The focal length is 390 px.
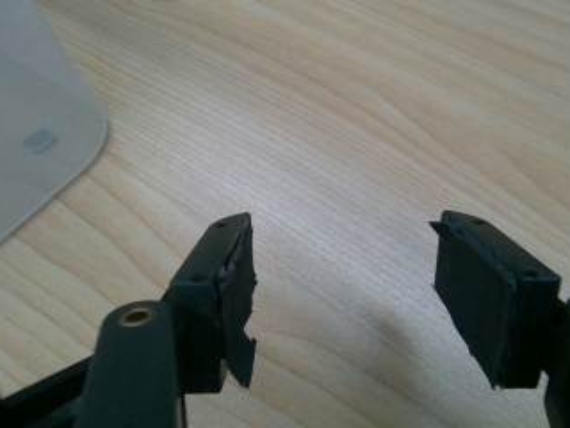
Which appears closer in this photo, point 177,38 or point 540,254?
point 540,254

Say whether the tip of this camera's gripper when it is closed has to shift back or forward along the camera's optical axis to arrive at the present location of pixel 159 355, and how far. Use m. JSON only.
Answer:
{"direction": "back", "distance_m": 0.054}

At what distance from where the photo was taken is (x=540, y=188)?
0.146 meters

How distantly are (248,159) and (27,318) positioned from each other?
9.4cm

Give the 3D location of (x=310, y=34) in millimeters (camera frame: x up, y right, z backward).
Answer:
(92, 14, -197)

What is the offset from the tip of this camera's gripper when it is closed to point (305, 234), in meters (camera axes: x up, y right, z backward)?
(-0.001, -0.010, -0.031)

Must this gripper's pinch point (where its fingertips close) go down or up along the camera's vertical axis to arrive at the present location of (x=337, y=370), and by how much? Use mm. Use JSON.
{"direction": "down", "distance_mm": 42}

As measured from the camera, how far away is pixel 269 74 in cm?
18.5

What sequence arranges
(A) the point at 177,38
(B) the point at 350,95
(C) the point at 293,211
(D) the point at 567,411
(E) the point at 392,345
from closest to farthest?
(D) the point at 567,411, (E) the point at 392,345, (C) the point at 293,211, (B) the point at 350,95, (A) the point at 177,38

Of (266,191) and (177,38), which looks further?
(177,38)

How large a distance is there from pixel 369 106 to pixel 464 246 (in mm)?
106

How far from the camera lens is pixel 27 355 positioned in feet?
0.418

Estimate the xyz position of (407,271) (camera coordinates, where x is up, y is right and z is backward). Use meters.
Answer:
(-0.020, 0.043, -0.133)

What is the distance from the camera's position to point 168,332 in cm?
6.2

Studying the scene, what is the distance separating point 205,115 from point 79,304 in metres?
0.090

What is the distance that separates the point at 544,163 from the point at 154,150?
16.2cm

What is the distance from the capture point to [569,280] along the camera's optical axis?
0.418 ft

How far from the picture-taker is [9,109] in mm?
181

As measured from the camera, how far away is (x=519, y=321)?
0.213 feet

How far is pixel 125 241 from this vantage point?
145 millimetres

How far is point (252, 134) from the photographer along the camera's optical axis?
167 millimetres

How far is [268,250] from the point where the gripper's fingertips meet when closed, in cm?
3.8

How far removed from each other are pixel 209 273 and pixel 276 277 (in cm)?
6.6

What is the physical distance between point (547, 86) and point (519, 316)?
15.5 centimetres

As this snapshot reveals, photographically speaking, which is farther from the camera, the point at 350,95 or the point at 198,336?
the point at 350,95

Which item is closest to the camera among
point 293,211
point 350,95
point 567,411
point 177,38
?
point 567,411

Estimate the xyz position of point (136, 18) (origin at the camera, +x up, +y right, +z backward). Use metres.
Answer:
(0.104, -0.078, -0.211)
